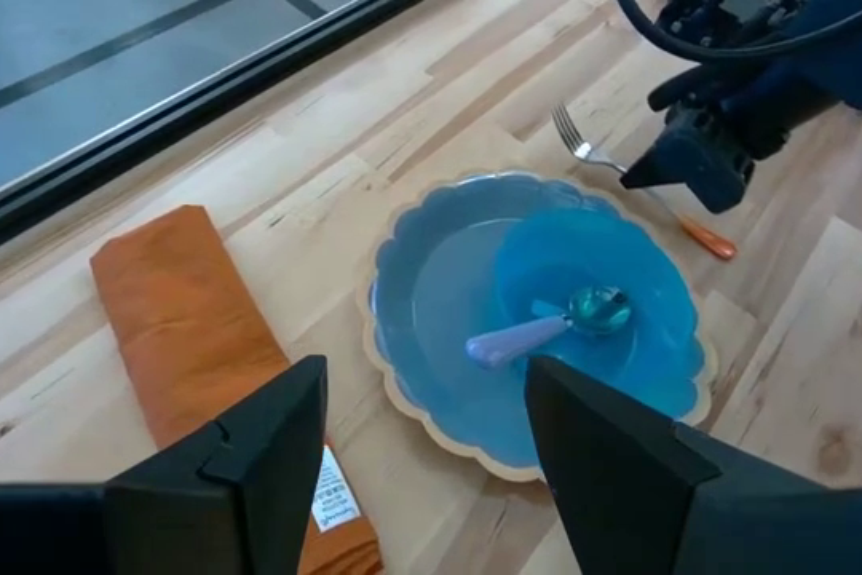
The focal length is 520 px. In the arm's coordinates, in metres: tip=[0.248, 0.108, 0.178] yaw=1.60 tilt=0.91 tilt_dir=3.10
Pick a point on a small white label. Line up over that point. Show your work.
Small white label: pixel (331, 510)
Going straight down, the gripper lands at: (377, 522)
Gap right in the picture ~ -0.025 m
Gap up in the picture ~ 0.001 m
Picture right, in the arm's axes = (cos(yaw), sin(yaw)) = (cos(1.60), sin(1.60)) = (-0.029, 1.000)
Picture up, in the arm's axes = (-sin(yaw), cos(yaw)) = (-1.000, -0.029)
Move = gap right * picture right + gap up * picture up = -0.025 * (-0.029, 1.000) + 0.001 * (-1.000, -0.029) = (0.000, -0.025) m
Target = tip + move = (0.248, 0.108) + (0.000, -0.025) = (0.248, 0.083) m
Length of the move = sqrt(0.000**2 + (-0.025)**2) = 0.025 m
Lined up to begin with (within 0.02 m)? 0.025 >= 0.02, so no
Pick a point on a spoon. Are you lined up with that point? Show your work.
Spoon: pixel (546, 326)
Going straight down, the gripper lands at: (377, 522)
Gap right in the picture ~ 0.102 m
Gap up in the picture ~ 0.112 m
Picture right, in the arm's axes = (cos(yaw), sin(yaw)) = (cos(1.60), sin(1.60)) = (-0.029, 1.000)
Picture up, in the arm's axes = (-sin(yaw), cos(yaw)) = (-1.000, -0.029)
Move = gap right * picture right + gap up * picture up = 0.102 * (-0.029, 1.000) + 0.112 * (-1.000, -0.029) = (-0.115, 0.099) m
Target = tip + move = (0.248, 0.108) + (-0.115, 0.099) = (0.133, 0.207) m
Length of the move = sqrt((-0.115)**2 + 0.099**2) = 0.152 m
Lined up (within 0.02 m)? 0.152 >= 0.02, so no
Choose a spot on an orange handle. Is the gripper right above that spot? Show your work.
Orange handle: pixel (707, 241)
Going straight down, the gripper lands at: (377, 522)
Gap right in the picture ~ 0.244 m
Gap up in the picture ~ 0.196 m
Picture right, in the arm's axes = (cos(yaw), sin(yaw)) = (cos(1.60), sin(1.60)) = (-0.029, 1.000)
Picture up, in the arm's axes = (-sin(yaw), cos(yaw)) = (-1.000, -0.029)
Move = gap right * picture right + gap up * picture up = 0.244 * (-0.029, 1.000) + 0.196 * (-1.000, -0.029) = (-0.203, 0.238) m
Target = tip + move = (0.248, 0.108) + (-0.203, 0.238) = (0.045, 0.346) m
Length of the move = sqrt((-0.203)**2 + 0.238**2) = 0.313 m
Lined up (within 0.02 m)? 0.313 >= 0.02, so no
